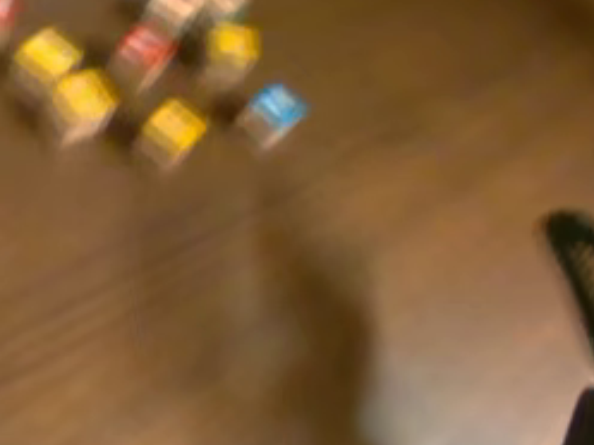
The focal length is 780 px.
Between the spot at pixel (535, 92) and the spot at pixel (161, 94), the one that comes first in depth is the spot at pixel (161, 94).
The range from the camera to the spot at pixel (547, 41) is 88.1 centimeters.
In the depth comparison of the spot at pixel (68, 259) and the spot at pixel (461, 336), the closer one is the spot at pixel (68, 259).
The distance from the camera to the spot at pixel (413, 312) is 58.4 centimeters.
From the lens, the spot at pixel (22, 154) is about 48.3 centimeters away.
